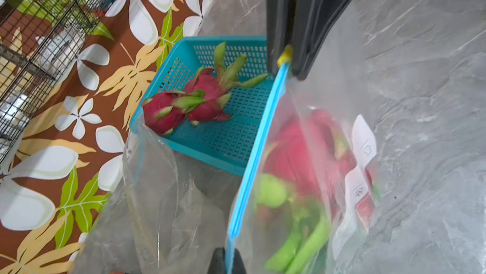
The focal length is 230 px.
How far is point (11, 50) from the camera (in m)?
0.430
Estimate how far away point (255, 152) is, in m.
0.094
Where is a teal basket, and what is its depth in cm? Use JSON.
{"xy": [218, 143], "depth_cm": 52.3}
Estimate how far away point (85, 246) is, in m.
0.572
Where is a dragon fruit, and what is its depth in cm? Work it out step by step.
Position in the image: (166, 107)
Edge pixels: (160, 93), (184, 119)
Size in the image = √((184 − 160)² + (119 − 93)²) = 35 px
Physical size ≈ 7.2 cm
Depth = focal length × physical size / size in the image = 230 × 7.2 / 35 = 47.3 cm
